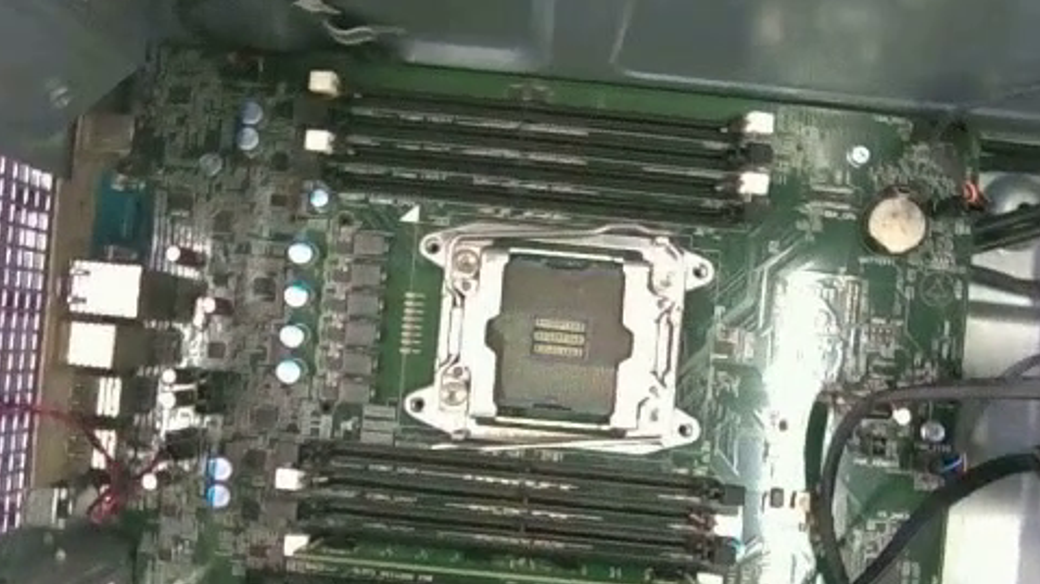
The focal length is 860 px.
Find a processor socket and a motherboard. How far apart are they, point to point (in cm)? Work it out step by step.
Processor socket: pixel (559, 324), depth: about 30.0 cm
Motherboard: pixel (478, 400), depth: about 29.4 cm
Difference across the image: about 3.8 cm
Depth difference = 30.0 - 29.4 = 0.6 cm
Distance = sqrt(difference across the image^2 + depth difference^2) = sqrt(3.8^2 + 0.6^2) = 3.8 cm
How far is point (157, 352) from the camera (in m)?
0.30
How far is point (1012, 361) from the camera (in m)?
0.32
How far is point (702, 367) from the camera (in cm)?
30.2
